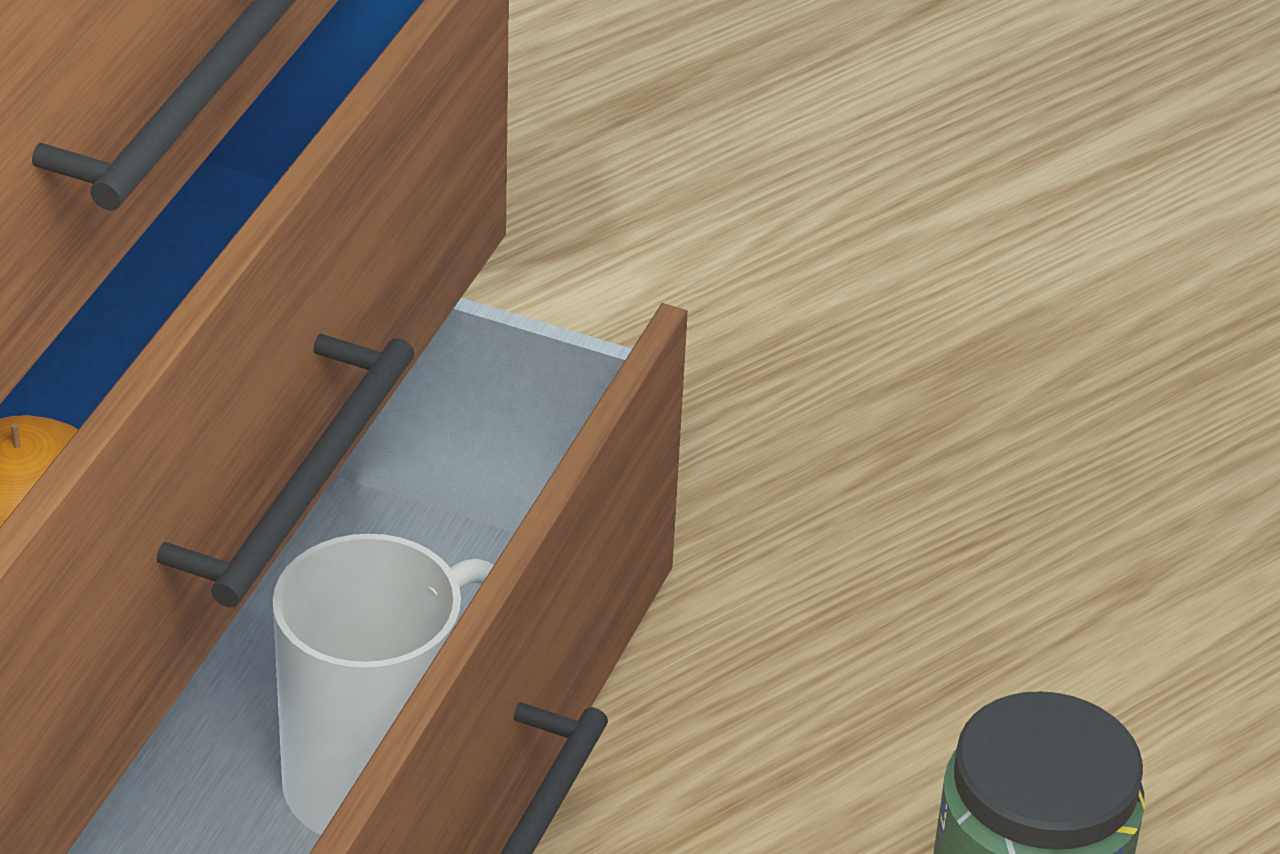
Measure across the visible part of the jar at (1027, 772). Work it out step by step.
True size ≈ 7.6 cm
Endpoints: (945, 772), (1142, 772)
Size in the image = 1142 - 945 = 197 px
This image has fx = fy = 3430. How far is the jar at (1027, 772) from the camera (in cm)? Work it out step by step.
Distance from the camera = focal length · true size / size in the image = 3430 · 7.6 / 197 = 132.3 cm
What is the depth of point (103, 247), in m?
1.17
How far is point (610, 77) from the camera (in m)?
1.84
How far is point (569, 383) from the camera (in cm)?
149.4
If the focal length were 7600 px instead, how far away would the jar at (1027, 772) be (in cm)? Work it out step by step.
Distance from the camera = focal length · true size / size in the image = 7600 · 7.6 / 197 = 293.2 cm
